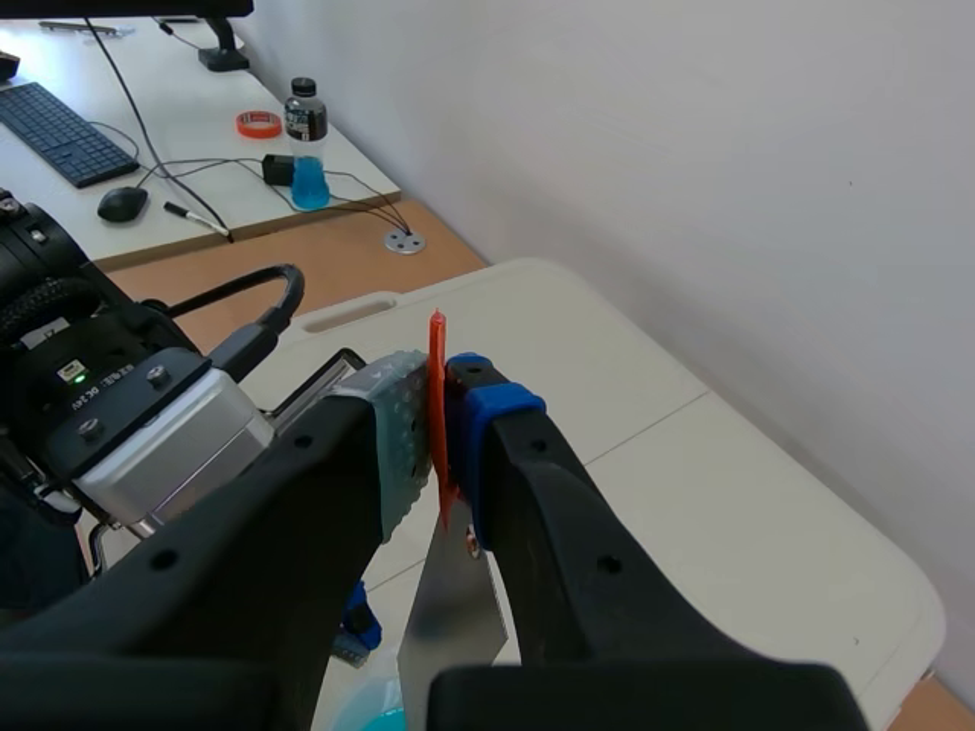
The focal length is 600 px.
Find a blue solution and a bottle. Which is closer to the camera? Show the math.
Blue solution: pixel (310, 189), depth ≈ 110.3 cm
Bottle: pixel (306, 121), depth ≈ 99.4 cm
Comparison: 99.4 < 110.3
Closer: bottle
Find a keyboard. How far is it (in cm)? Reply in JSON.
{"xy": [35, 114], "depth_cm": 116.3}
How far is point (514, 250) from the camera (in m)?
1.017
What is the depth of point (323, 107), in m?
1.001
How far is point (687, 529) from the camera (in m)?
0.503
